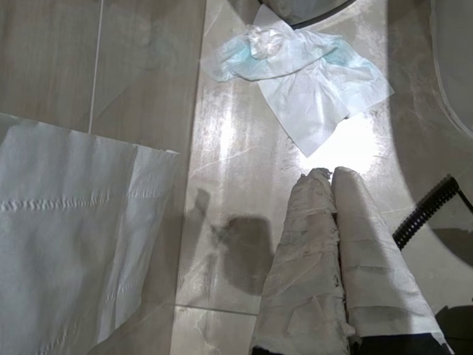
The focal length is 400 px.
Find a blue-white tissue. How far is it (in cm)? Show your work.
Position in the image: (322, 84)
Opposite edges: (271, 108), (331, 35)
Size in the image = sqrt((331 - 271)^2 + (108 - 35)^2) = 94 px
True size ≈ 13.8 cm
Distance = focal length * true size / size in the image = 400 * 13.8 / 94 = 58.7 cm
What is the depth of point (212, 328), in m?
0.603
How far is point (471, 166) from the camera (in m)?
0.594
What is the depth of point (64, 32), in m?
0.276
